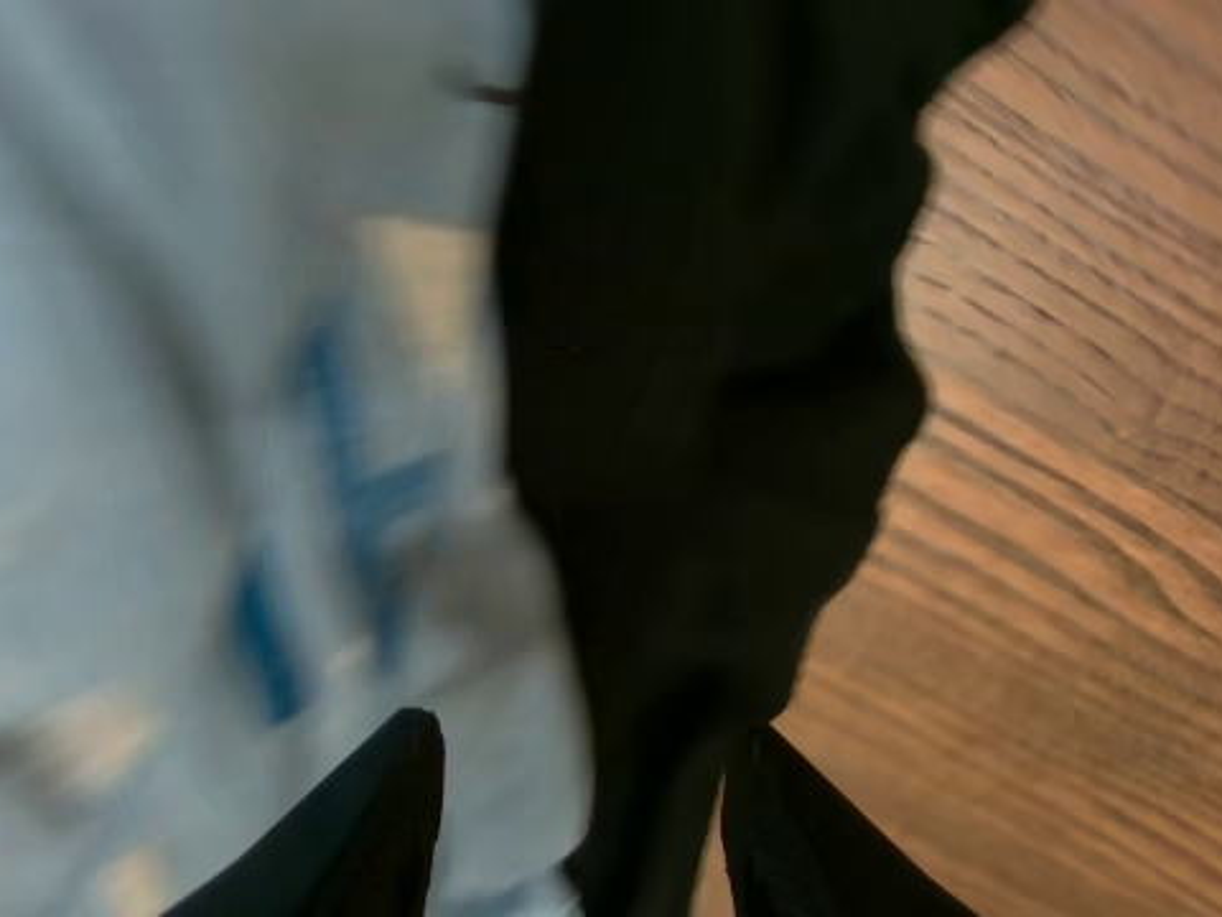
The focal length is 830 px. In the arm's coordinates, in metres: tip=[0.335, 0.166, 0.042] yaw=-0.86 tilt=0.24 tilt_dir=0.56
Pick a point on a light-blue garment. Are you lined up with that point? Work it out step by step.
Light-blue garment: at (136, 378)
Where the gripper would land: (574, 658)
Gap right in the image ≈ -0.054 m
Gap up in the image ≈ 0.041 m
Image right, in the arm's axes = (cos(yaw), sin(yaw)) = (cos(-0.86), sin(-0.86)) = (0.652, -0.758)
Image up, in the arm's axes = (-sin(yaw), cos(yaw)) = (0.758, 0.652)
Move = gap right × image right + gap up × image up = -0.054 × (0.652, -0.758) + 0.041 × (0.758, 0.652) = (-0.004, 0.068) m
Goal = tip + move = (0.335, 0.166) + (-0.004, 0.068) = (0.331, 0.234) m
Distance to move = √((-0.004)² + 0.068²) = 0.068 m
Lined up (within 0.02 m)? 0.068 ≥ 0.02, so no
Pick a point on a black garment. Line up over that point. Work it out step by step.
Black garment: at (719, 179)
Where the gripper would land: (574, 658)
Gap right in the image ≈ 0.018 m
Gap up in the image ≈ 0.067 m
Image right, in the arm's axes = (cos(yaw), sin(yaw)) = (cos(-0.86), sin(-0.86)) = (0.652, -0.758)
Image up, in the arm's axes = (-sin(yaw), cos(yaw)) = (0.758, 0.652)
Move = gap right × image right + gap up × image up = 0.018 × (0.652, -0.758) + 0.067 × (0.758, 0.652) = (0.063, 0.030) m
Goal = tip + move = (0.335, 0.166) + (0.063, 0.030) = (0.398, 0.196) m
Distance to move = √(0.063² + 0.030²) = 0.070 m
Lined up before moving (within 0.02 m)? 0.070 ≥ 0.02, so no
